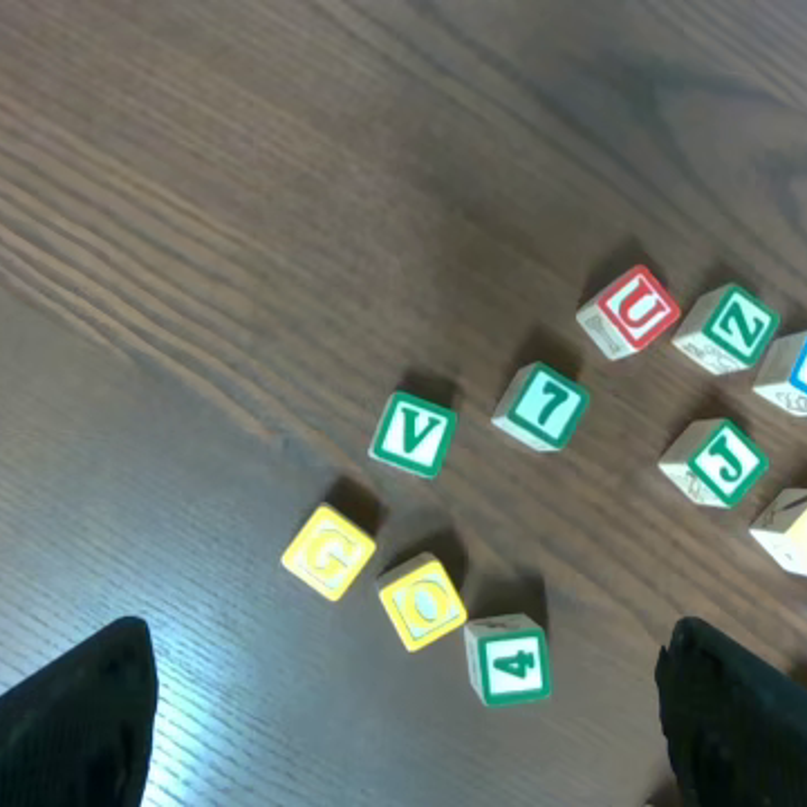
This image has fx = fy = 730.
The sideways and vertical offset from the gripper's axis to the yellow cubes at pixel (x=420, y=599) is 8 millimeters to the right and 139 millimeters down.
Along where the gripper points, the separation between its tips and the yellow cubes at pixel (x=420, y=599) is 172 millimeters.
